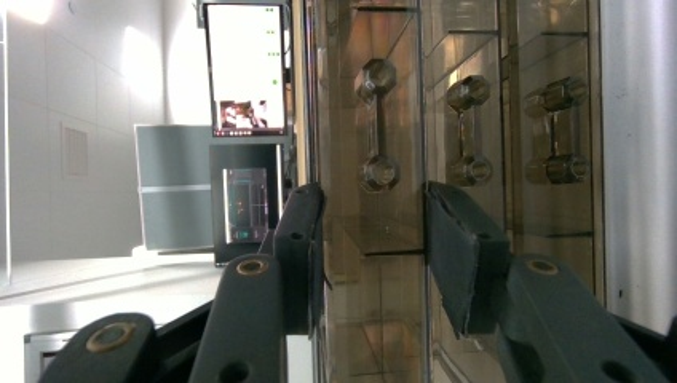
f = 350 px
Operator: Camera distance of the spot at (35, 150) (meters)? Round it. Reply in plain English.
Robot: Approximately 2.2 meters.
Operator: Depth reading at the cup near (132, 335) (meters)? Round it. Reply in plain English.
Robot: I can't see the cup here.
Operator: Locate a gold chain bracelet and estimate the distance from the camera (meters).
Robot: I don't see the gold chain bracelet anywhere in the frame.
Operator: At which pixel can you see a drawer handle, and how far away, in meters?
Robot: (379, 123), 0.1 meters
